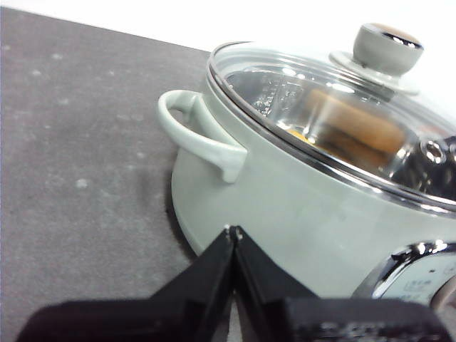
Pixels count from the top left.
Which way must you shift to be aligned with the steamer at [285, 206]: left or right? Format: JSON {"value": "right"}
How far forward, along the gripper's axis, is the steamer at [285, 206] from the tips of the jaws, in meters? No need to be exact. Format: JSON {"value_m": 0.05}
